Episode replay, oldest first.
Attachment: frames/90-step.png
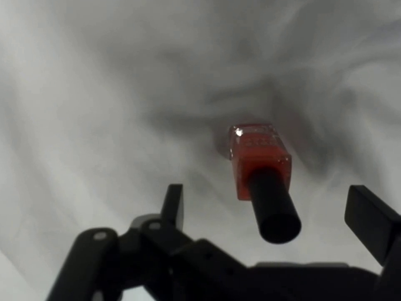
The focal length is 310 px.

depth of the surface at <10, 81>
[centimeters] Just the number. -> 17.2
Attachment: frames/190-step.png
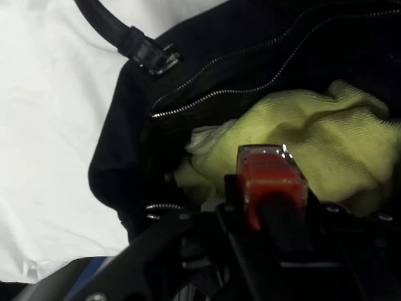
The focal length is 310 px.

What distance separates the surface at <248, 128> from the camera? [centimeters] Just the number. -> 27.0
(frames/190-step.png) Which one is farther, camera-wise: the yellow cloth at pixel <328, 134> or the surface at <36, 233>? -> surface at <36, 233>
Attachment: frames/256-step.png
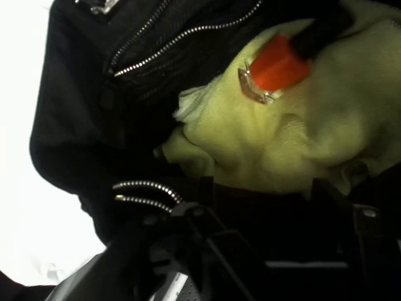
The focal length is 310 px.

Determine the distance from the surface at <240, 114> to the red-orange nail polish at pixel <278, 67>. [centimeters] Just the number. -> 5.4
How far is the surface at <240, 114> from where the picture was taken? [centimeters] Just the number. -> 23.9
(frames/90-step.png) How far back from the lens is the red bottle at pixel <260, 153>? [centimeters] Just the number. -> 14.7
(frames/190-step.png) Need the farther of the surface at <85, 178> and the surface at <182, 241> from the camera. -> surface at <85, 178>
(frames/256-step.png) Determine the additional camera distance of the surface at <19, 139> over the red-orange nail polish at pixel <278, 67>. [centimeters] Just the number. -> 16.8
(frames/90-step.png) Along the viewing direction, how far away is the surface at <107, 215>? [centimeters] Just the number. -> 21.1
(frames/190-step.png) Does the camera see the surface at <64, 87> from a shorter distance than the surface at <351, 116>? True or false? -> False.
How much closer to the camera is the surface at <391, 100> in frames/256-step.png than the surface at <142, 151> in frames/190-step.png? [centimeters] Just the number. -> 3.9
